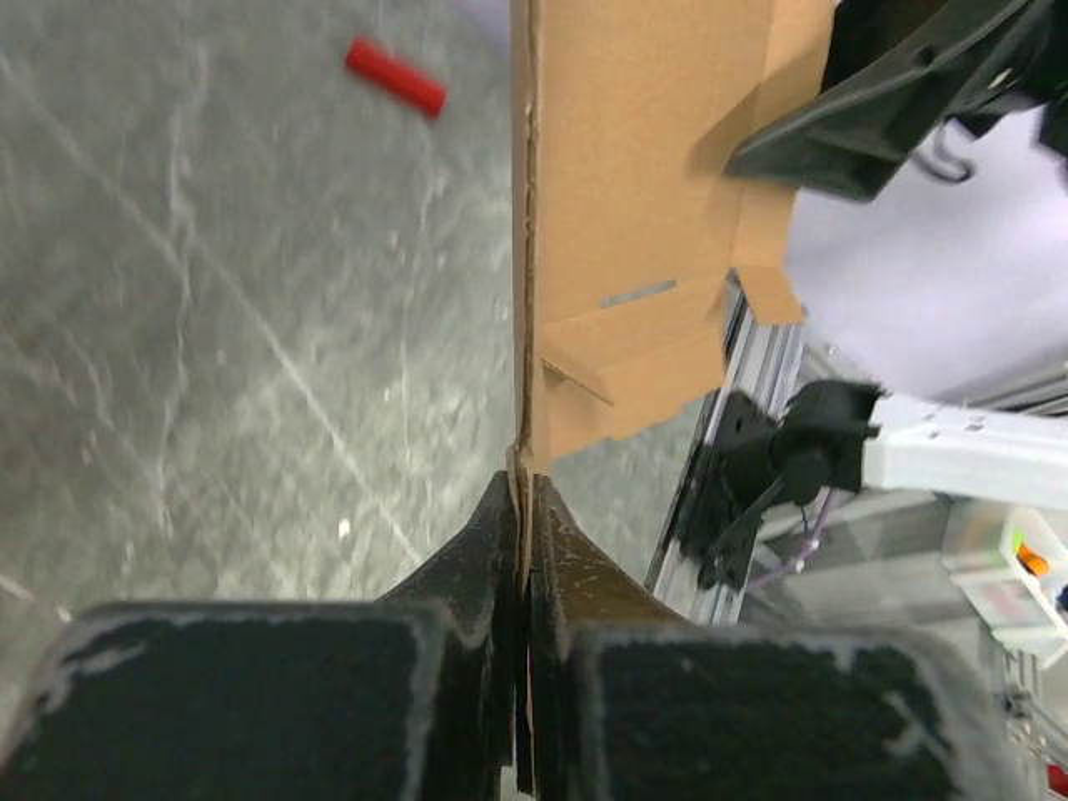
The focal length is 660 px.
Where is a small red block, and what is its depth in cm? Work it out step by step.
Position in the image: (364, 59)
Opposite edges: (350, 50), (442, 104)
Apparent size = sqrt((442 - 350)^2 + (104 - 50)^2) = 107 px
Real size ≈ 8.5 cm
Depth = focal length * real size / apparent size = 660 * 8.5 / 107 = 52.4 cm
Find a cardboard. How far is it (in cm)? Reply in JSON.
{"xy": [639, 92], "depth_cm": 25.0}
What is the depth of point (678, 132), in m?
0.268
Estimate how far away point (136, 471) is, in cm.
36.0
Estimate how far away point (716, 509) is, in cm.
57.7
